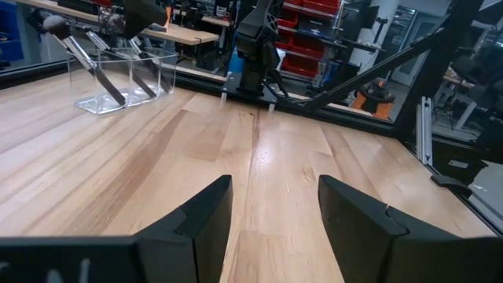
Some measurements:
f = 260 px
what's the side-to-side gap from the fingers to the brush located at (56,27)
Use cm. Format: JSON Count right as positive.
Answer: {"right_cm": -26.4}
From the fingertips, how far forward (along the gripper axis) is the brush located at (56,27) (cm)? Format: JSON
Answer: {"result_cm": 25.8}
